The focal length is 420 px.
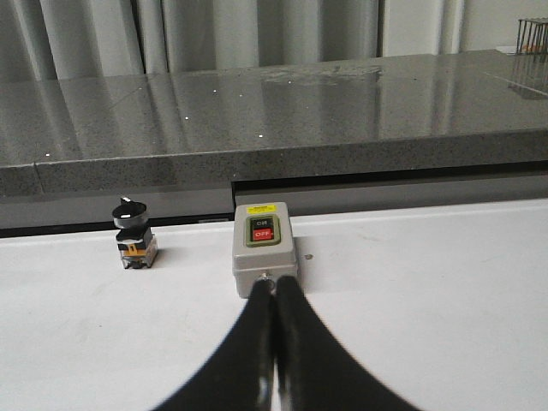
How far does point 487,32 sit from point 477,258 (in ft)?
2.715

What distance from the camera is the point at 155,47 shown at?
3.328ft

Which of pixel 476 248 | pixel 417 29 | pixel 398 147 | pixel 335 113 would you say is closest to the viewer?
pixel 476 248

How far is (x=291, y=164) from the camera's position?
1.651ft

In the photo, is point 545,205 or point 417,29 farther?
point 417,29

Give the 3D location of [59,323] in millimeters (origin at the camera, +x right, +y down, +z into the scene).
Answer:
(-193, 116, 387)

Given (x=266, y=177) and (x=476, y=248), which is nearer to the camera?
(x=476, y=248)

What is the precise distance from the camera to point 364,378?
2.70 inches

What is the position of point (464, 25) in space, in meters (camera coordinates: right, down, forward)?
(0.466, -0.410, 1.025)

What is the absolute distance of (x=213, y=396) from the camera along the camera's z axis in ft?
0.208

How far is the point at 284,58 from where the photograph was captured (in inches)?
43.86

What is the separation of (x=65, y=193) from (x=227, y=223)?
19.8cm

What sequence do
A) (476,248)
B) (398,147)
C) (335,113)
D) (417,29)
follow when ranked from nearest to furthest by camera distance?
1. (476,248)
2. (398,147)
3. (335,113)
4. (417,29)

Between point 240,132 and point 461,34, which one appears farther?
point 461,34

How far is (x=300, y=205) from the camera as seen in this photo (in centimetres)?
54.2

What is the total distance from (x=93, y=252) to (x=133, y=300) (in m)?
0.116

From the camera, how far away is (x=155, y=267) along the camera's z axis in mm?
456

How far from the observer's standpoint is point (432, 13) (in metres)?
1.005

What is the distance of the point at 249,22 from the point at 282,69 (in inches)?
5.89

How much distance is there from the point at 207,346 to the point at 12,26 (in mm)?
1016

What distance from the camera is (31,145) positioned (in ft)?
1.857

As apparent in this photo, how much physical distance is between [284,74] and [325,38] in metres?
0.195

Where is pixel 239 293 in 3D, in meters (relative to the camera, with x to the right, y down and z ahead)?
(-0.030, 0.092, 0.399)
